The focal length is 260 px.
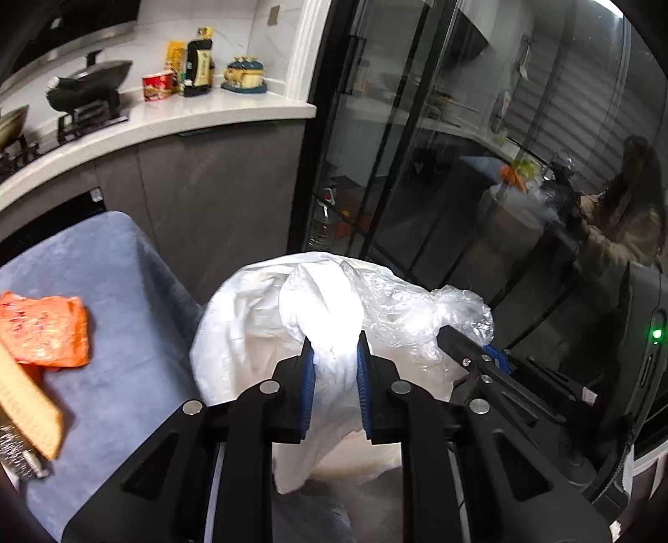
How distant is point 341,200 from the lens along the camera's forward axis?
89.2cm

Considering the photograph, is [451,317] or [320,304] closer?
[320,304]

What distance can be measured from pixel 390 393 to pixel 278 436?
3.7 centimetres

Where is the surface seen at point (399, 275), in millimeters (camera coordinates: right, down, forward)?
(196, 13, 764)

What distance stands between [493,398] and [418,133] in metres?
0.597

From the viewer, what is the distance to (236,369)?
195 mm

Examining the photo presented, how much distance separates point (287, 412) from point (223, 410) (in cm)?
2.2

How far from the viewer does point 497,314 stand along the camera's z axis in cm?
53.2

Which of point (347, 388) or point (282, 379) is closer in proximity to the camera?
point (282, 379)

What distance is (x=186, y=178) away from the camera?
58.0 cm

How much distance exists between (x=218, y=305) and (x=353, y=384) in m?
0.164

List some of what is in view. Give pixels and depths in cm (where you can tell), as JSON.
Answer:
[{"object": "tan waffle-patterned pack", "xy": [24, 409]}, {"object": "orange wrapper", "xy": [43, 330]}, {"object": "clear plastic bag", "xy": [418, 317]}, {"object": "trash bin", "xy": [225, 334], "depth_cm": 20.7}, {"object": "blue table", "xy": [117, 334]}, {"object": "white crumpled tissue", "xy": [322, 313], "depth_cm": 10.9}]

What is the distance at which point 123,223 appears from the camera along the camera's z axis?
0.273m

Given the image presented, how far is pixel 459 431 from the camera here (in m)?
0.060

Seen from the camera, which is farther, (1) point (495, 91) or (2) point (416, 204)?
(2) point (416, 204)

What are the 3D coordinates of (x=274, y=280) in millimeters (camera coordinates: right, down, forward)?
(-69, 11, 288)

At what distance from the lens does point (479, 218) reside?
0.500 metres

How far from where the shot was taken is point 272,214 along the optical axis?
90.1cm
